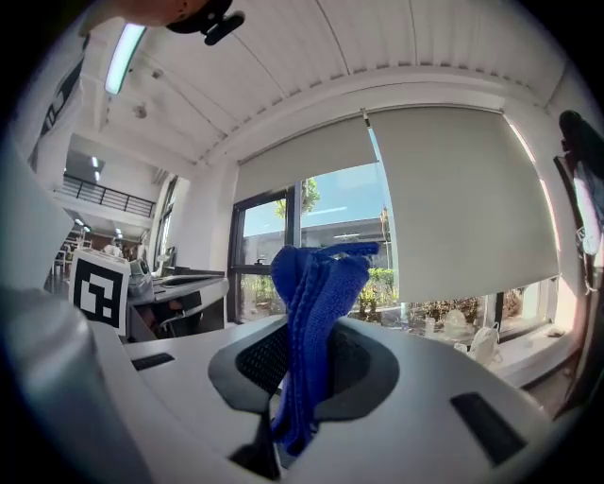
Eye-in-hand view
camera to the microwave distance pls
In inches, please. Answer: not in frame
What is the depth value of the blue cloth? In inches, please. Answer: approximately 3.4 inches
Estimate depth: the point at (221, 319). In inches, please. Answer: approximately 38.6 inches
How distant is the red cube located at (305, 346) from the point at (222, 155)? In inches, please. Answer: not in view
